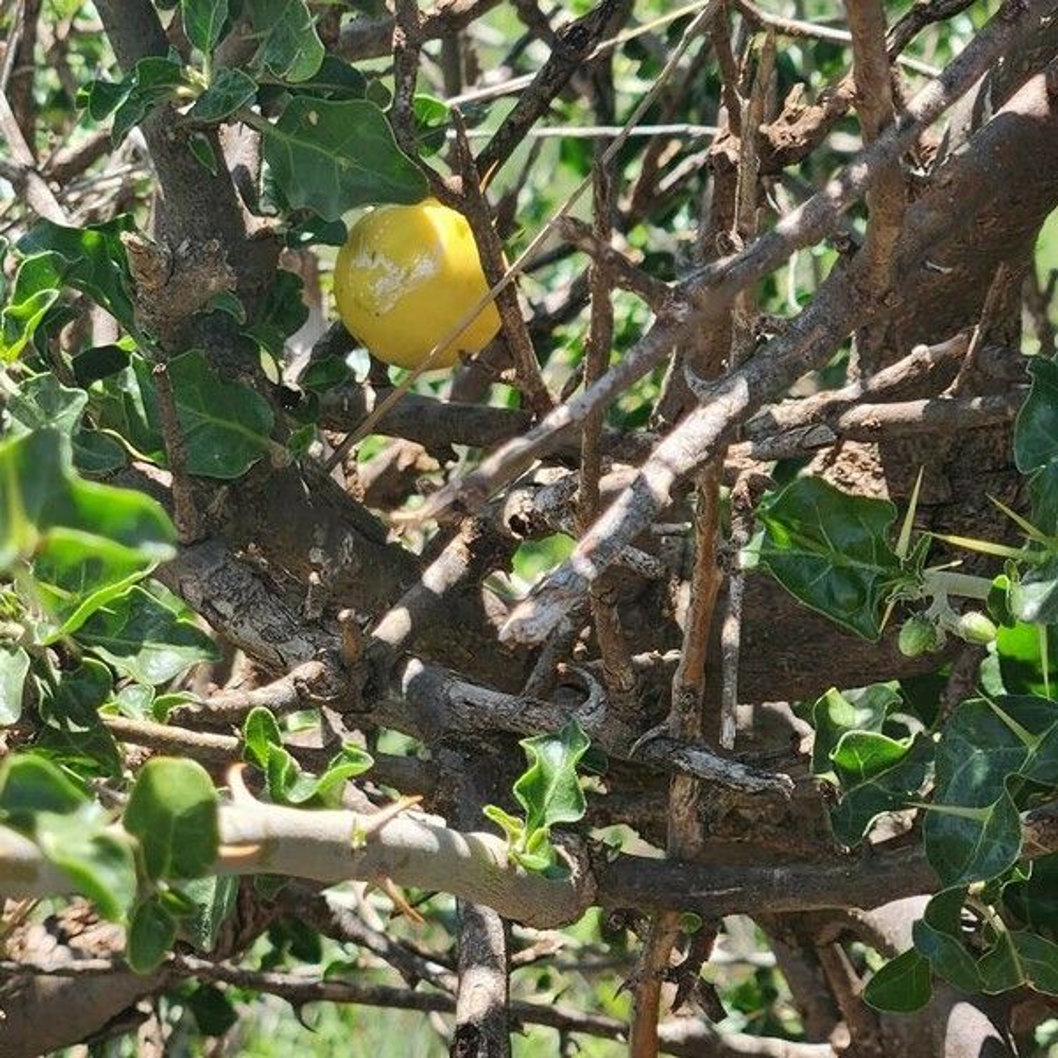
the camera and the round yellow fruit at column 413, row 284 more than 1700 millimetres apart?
no
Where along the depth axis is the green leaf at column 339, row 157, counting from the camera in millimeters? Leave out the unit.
676
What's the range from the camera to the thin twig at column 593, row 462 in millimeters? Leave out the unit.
632
